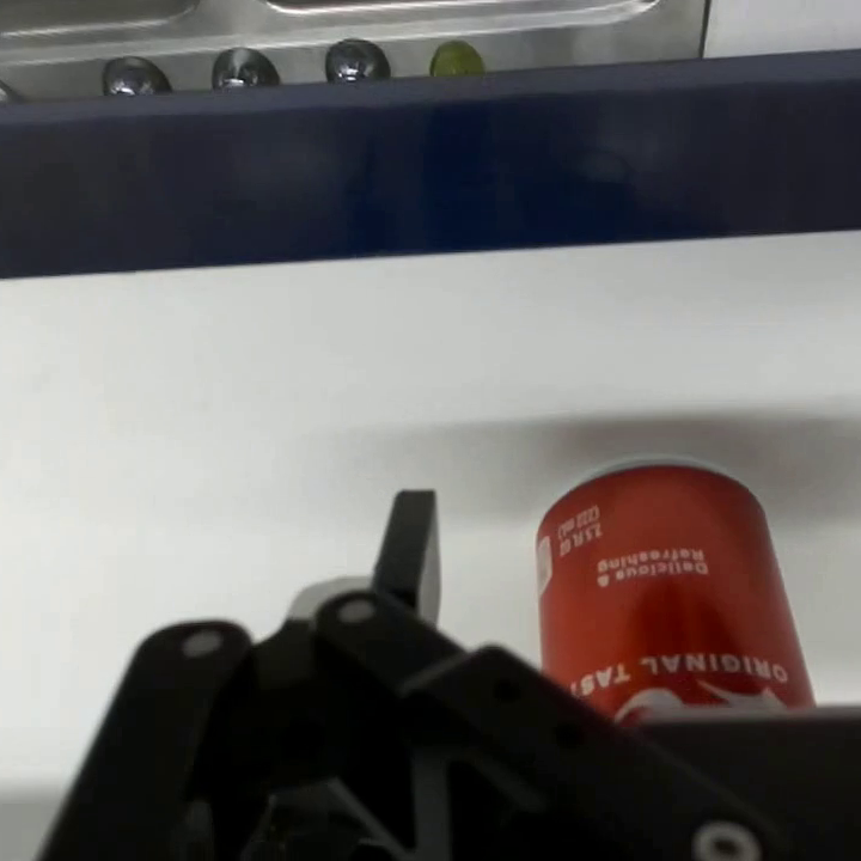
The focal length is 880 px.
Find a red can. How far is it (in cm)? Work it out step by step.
Pixel: (661, 596)
Endpoints: (539, 601), (781, 579)
Apparent span = √((781 − 539)² + (601 − 579)²) = 243 px
Physical span ≈ 5.3 cm
Depth = focal length × physical span / apparent span = 880 × 5.3 / 243 = 19.2 cm
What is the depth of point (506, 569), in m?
0.231
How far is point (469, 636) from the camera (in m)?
0.256
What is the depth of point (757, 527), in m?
0.201
